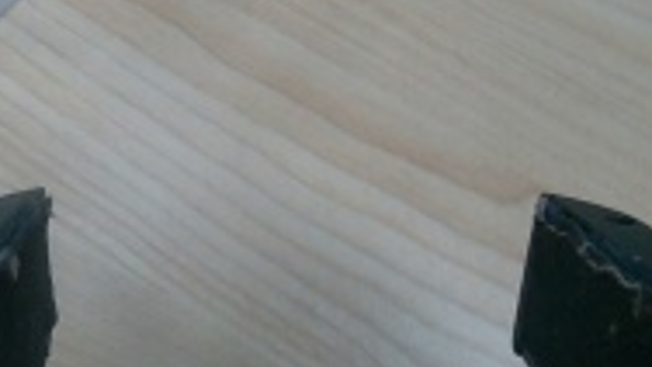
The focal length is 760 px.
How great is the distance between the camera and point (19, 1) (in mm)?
202

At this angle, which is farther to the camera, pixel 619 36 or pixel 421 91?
pixel 619 36

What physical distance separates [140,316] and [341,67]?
95mm

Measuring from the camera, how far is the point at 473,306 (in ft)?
0.65

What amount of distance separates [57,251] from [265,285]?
2.00 inches

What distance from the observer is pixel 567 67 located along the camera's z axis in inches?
9.73

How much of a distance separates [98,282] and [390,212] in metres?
0.08

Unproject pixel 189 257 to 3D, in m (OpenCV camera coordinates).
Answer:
(-0.034, 0.018, 0.181)

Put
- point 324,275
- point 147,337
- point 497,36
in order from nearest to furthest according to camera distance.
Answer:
1. point 147,337
2. point 324,275
3. point 497,36

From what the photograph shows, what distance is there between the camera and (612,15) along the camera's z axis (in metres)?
0.26

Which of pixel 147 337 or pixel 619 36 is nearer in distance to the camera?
pixel 147 337

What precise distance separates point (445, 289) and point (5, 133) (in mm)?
119

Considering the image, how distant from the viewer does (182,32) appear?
0.696 feet

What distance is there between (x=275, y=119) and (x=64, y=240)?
2.63 inches

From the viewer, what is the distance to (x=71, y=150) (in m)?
0.18

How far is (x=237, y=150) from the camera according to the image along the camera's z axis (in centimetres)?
19.9

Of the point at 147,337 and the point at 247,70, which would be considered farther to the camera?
the point at 247,70

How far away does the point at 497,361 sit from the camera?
193 millimetres

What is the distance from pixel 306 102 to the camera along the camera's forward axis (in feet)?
0.70

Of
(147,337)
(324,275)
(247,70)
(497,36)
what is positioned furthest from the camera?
(497,36)

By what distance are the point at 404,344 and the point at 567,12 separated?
132 millimetres

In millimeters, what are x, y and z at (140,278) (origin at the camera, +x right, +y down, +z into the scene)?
(-44, 23, 175)

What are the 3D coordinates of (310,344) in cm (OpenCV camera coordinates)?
(-0.4, 3.8, 18.0)
